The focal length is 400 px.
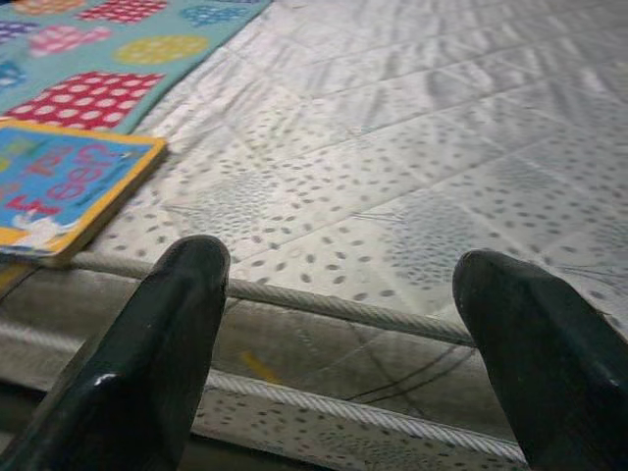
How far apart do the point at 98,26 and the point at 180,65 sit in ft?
0.871

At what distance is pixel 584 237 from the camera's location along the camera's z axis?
0.291m

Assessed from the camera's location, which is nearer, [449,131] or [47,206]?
[47,206]

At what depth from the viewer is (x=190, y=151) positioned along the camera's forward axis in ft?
1.260

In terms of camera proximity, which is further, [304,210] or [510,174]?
[510,174]

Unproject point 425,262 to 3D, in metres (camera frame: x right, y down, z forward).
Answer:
(0.074, 0.017, 0.275)

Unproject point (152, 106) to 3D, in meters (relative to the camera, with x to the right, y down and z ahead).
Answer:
(-0.189, -0.150, 0.452)

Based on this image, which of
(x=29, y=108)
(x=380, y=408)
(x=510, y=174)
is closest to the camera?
(x=380, y=408)

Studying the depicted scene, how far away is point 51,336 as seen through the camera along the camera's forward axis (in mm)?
296

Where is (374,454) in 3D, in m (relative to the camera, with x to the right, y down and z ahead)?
(0.043, 0.165, 0.301)

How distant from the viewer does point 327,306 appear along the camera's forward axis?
25.0cm

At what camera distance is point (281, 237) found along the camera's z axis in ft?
0.966

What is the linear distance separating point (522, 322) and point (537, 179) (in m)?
0.319

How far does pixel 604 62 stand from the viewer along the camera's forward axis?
55.0cm

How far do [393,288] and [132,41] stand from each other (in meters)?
0.597

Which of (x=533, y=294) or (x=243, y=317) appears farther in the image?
(x=243, y=317)

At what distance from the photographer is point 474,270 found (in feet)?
0.310

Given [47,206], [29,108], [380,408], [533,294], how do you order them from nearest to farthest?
[533,294]
[380,408]
[47,206]
[29,108]

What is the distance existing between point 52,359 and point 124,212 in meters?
0.133

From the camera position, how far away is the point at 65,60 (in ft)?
1.837

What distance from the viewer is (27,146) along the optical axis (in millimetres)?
371

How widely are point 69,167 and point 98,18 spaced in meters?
0.523

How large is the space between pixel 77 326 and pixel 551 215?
1.202ft
